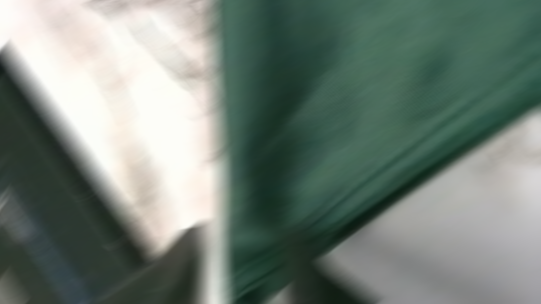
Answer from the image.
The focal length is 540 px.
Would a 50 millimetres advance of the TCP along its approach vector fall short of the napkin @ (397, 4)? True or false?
false
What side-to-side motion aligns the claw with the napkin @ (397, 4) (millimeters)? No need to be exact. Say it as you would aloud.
thirty-seven millimetres to the right
